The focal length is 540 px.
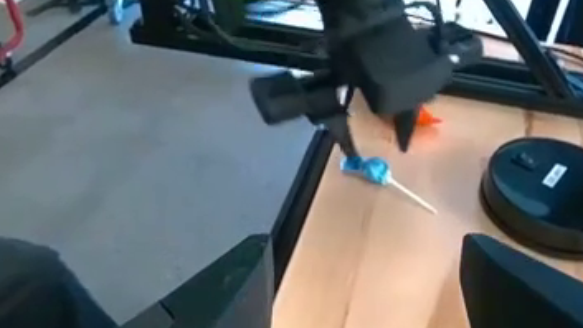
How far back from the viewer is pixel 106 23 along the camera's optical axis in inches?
101.59

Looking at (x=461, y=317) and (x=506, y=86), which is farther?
(x=506, y=86)

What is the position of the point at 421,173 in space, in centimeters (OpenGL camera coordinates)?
(11.9, -0.9, -48.0)

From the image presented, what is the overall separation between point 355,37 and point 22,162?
1693 millimetres

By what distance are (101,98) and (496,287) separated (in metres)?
2.159

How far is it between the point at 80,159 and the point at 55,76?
0.577 metres

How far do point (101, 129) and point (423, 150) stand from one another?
5.349 ft

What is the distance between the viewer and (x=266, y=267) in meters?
0.095

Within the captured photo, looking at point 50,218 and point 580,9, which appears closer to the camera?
point 580,9

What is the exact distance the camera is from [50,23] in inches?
100.58

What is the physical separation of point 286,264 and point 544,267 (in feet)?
1.050

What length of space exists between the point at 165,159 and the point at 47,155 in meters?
0.389

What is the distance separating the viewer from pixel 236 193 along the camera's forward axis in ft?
5.519

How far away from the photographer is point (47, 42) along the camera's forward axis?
7.950 feet

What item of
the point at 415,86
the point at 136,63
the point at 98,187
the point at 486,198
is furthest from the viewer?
the point at 136,63

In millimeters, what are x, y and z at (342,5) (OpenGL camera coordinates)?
(34, 105, -353)

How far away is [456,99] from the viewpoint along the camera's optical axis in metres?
0.580

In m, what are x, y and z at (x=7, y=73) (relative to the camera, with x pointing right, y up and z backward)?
(-1.129, 0.362, -2.195)

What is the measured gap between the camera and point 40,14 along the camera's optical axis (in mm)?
2644

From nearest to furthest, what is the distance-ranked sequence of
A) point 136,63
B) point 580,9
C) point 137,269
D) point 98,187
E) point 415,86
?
point 415,86
point 580,9
point 137,269
point 98,187
point 136,63

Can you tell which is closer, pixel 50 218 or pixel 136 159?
pixel 50 218

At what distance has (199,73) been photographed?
2.253 meters

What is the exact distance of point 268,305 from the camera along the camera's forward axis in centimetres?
9.8
